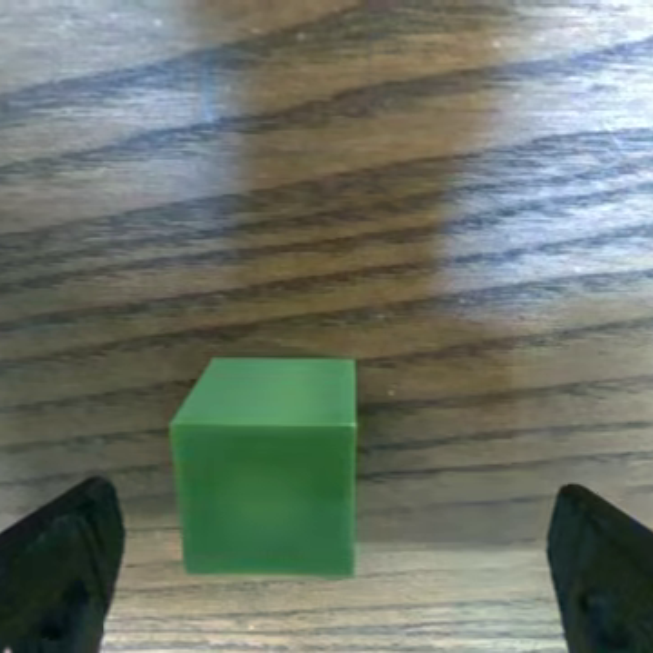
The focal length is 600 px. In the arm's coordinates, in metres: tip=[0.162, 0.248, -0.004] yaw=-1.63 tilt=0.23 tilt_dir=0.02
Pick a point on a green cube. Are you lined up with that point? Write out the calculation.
Green cube: pixel (265, 465)
Going straight down, the gripper lands at: (334, 515)
Error right in the picture ≈ -0.010 m
Error up in the picture ≈ 0.014 m
Picture right, in the arm's axes = (cos(yaw), sin(yaw)) = (cos(-1.63), sin(-1.63)) = (-0.059, -0.998)
Picture up, in the arm's axes = (-sin(yaw), cos(yaw)) = (0.998, -0.059)
Move = error right × picture right + error up × picture up = -0.010 × (-0.059, -0.998) + 0.014 × (0.998, -0.059) = (0.015, 0.009) m
Target = tip + move = (0.162, 0.248) + (0.015, 0.009) = (0.177, 0.257) m
Length of the move = √(0.015² + 0.009²) = 0.017 m
Lined up (within 0.02 m)? 0.017 < 0.02, so yes
